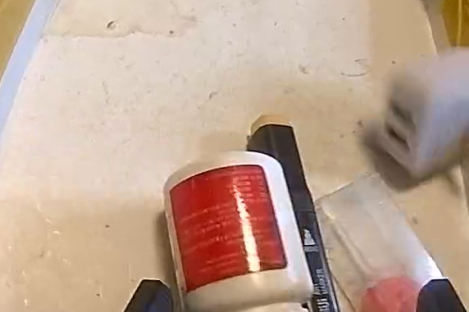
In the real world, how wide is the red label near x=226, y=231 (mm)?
roughly 25 mm

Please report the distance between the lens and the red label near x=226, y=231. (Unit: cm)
roughly 11.8 cm

